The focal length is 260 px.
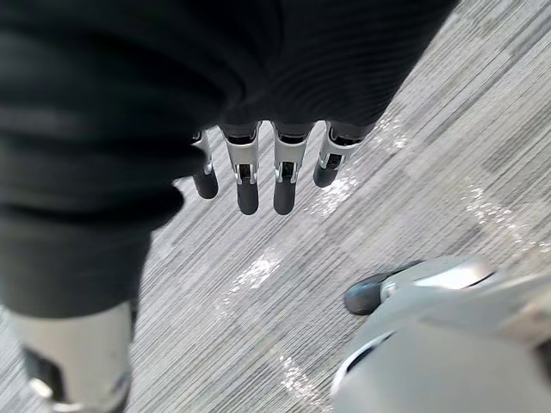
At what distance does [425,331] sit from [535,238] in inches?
17.97

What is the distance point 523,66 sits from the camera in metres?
0.489

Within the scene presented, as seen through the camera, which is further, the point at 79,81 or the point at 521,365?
the point at 521,365

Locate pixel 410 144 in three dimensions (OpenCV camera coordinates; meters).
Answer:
(0.296, -0.149, 0.541)

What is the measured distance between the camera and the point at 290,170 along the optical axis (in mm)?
145

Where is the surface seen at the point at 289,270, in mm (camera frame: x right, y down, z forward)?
(48, 120, 570)

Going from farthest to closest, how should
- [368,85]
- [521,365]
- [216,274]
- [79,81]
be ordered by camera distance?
[216,274] > [521,365] > [368,85] > [79,81]

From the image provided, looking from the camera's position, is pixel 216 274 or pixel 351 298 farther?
pixel 216 274

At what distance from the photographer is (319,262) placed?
0.550 meters

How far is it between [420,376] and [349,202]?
0.432 m

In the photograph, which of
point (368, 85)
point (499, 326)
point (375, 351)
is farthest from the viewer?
point (375, 351)

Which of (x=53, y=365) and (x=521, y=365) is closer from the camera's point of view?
(x=53, y=365)

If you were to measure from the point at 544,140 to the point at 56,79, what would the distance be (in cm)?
69.7

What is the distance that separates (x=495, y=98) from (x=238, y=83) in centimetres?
66.6

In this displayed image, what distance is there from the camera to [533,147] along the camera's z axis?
0.469m

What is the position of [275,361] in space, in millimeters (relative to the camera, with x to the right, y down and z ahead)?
(18, 314, 559)

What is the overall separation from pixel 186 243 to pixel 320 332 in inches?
15.29

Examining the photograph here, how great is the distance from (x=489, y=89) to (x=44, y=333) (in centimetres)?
71.6

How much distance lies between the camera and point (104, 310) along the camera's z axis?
0.215 feet

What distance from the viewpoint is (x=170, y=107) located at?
4.6 centimetres

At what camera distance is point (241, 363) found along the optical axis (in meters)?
0.587

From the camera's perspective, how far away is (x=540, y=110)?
472mm

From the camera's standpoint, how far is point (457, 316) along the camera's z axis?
0.174 metres
